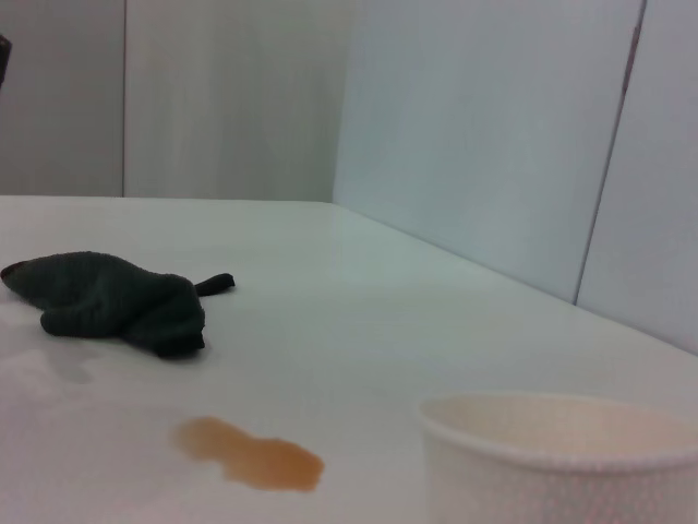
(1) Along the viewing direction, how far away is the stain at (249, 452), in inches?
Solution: It's 11.1 inches away.
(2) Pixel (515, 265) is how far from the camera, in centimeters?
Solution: Its depth is about 60.3 centimeters.
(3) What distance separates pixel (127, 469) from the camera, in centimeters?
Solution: 26.1 centimeters, roughly.
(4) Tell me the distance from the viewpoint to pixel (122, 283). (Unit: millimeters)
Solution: Looks like 361 millimeters.
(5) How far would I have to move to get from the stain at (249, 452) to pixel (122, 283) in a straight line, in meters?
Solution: Looks like 0.133 meters.
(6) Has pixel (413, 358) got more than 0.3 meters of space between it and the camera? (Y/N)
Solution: Y
